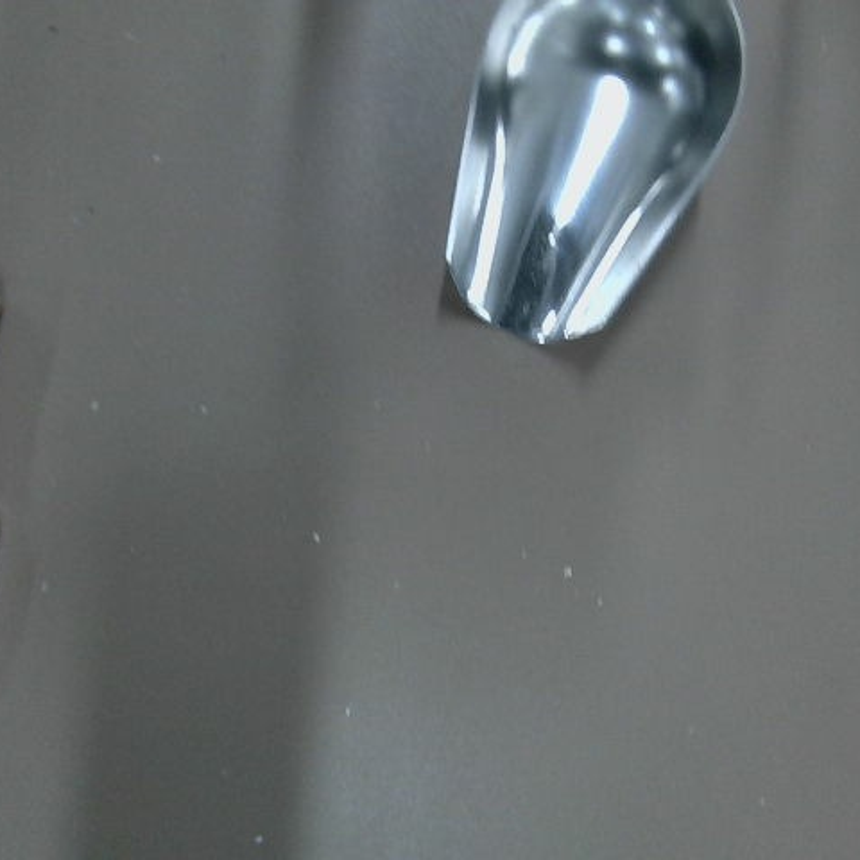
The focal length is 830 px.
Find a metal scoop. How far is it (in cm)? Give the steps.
Location: (602, 103)
Opposite edges: (464, 141), (699, 182)
Size in the image = √((699 - 464)² + (182 - 141)²) = 239 px
Physical size ≈ 9.2 cm
Distance from the camera = focal length × physical size / size in the image = 830 × 9.2 / 239 = 31.9 cm
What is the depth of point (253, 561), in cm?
33.4
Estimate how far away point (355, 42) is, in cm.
34.6
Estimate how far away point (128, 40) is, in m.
0.34
